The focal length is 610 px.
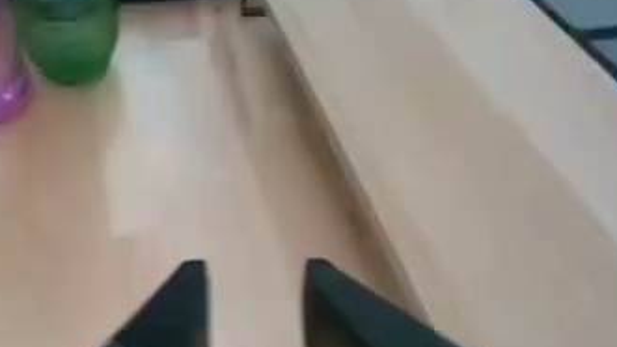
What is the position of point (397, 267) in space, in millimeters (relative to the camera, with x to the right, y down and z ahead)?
(42, 46, 306)

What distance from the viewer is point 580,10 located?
228.9cm

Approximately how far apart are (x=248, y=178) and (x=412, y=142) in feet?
0.326

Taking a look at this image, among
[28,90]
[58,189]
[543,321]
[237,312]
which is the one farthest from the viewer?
[28,90]

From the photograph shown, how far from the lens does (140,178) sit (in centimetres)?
37.0

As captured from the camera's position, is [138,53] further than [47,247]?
Yes

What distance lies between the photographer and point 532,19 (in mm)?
477

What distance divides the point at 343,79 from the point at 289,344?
0.173 metres

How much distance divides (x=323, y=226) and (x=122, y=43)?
0.226m

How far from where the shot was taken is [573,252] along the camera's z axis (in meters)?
0.325

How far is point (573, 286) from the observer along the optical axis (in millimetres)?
309

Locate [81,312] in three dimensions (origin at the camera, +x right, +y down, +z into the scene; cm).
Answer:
(-11.8, 7.2, 30.1)

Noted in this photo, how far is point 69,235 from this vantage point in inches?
13.08

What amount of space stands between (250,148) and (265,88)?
6.3 cm

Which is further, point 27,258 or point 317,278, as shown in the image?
point 27,258

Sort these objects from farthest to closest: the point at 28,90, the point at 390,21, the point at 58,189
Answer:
the point at 390,21 → the point at 28,90 → the point at 58,189

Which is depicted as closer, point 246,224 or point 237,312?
point 237,312

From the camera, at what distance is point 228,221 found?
0.358 meters

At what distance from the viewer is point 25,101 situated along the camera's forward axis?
39.5 centimetres

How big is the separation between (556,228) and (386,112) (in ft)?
0.363

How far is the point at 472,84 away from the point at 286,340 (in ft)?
0.681

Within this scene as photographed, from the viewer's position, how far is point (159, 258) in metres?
0.332

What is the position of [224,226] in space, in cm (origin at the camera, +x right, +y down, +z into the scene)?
(-5.0, 3.1, 35.4)
